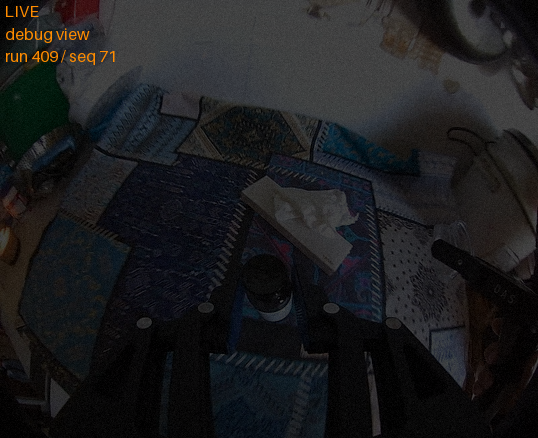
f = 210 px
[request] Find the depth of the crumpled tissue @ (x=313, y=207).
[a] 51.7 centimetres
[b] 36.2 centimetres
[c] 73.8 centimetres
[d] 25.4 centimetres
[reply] [d] 25.4 centimetres
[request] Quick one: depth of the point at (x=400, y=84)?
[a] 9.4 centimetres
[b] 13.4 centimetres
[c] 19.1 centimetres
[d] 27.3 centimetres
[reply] [d] 27.3 centimetres
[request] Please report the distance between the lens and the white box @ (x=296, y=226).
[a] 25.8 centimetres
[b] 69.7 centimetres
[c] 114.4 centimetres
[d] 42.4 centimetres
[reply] [a] 25.8 centimetres
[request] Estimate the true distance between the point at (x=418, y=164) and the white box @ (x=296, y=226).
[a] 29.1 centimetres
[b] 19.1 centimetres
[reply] [a] 29.1 centimetres
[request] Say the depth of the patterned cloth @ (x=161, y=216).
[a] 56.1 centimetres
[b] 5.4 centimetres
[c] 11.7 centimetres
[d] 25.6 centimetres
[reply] [d] 25.6 centimetres
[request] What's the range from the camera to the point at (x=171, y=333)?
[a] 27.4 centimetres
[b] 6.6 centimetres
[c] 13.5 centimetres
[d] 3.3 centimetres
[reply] [b] 6.6 centimetres
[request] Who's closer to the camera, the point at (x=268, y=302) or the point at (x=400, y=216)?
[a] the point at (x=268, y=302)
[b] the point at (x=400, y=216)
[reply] [a] the point at (x=268, y=302)
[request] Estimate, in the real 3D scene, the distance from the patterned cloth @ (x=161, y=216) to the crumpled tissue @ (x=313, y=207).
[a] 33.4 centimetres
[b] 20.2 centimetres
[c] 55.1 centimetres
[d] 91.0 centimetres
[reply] [b] 20.2 centimetres
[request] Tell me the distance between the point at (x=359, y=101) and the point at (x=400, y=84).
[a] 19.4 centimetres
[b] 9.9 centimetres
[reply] [b] 9.9 centimetres
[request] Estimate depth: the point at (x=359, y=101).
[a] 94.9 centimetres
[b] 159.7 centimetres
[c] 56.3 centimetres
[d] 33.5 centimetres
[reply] [d] 33.5 centimetres
